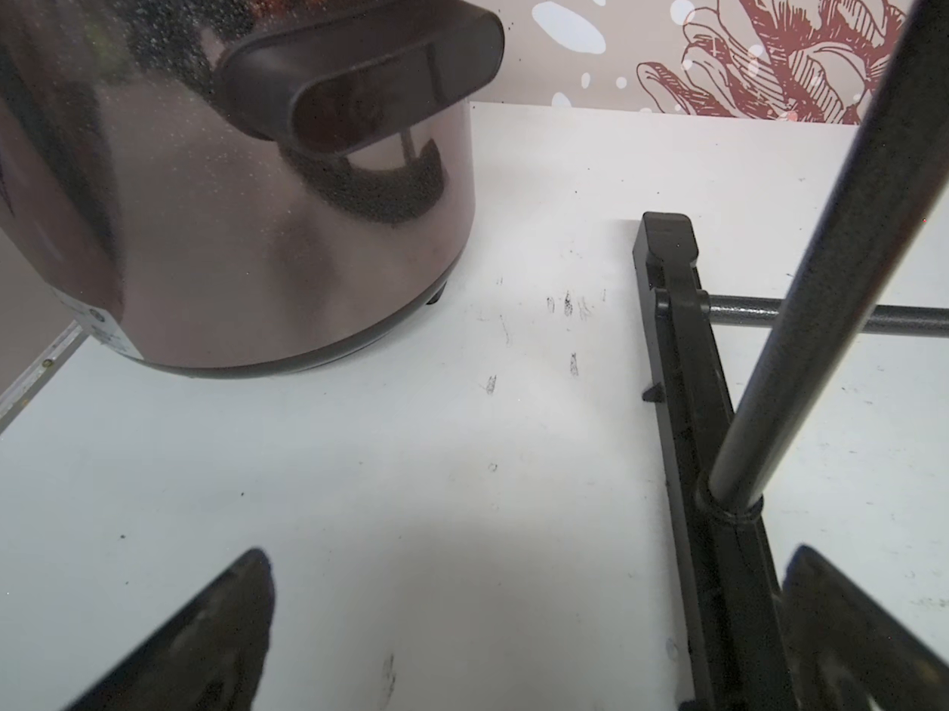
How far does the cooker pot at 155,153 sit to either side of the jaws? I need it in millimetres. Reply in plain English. My estimate is 99 mm left.
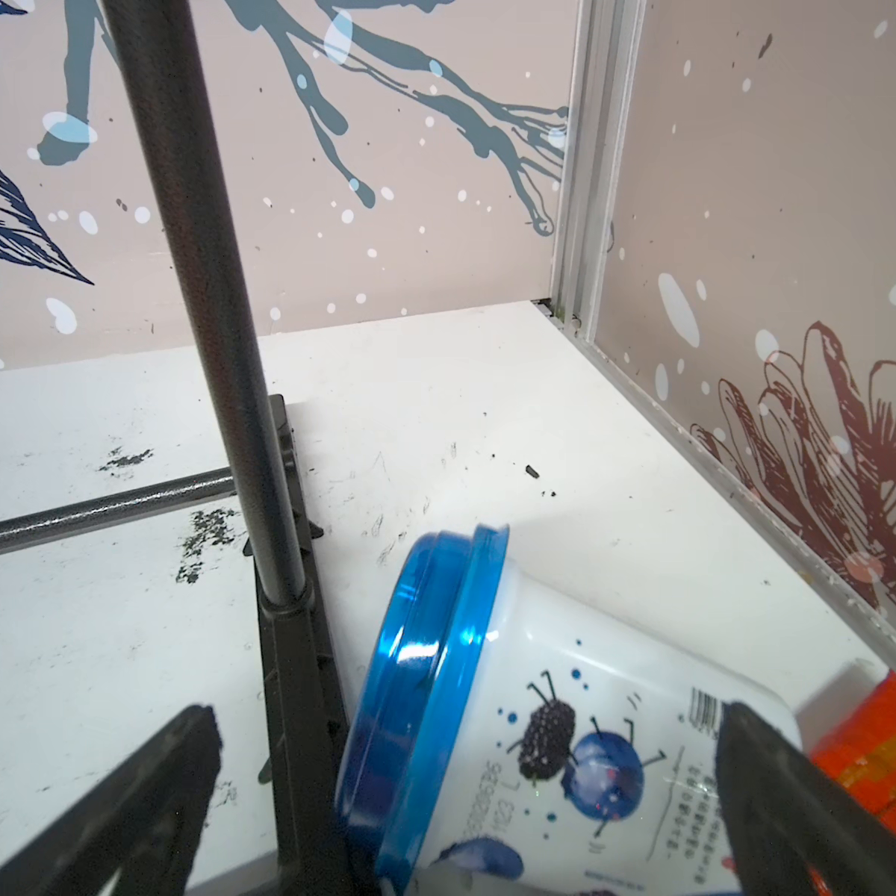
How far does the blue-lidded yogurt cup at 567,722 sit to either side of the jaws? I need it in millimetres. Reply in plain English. My estimate is 25 mm right.
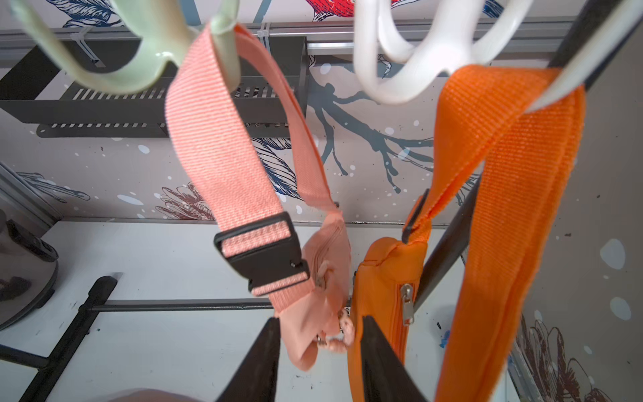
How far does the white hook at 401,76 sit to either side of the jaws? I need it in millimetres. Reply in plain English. My estimate is 29 mm right.
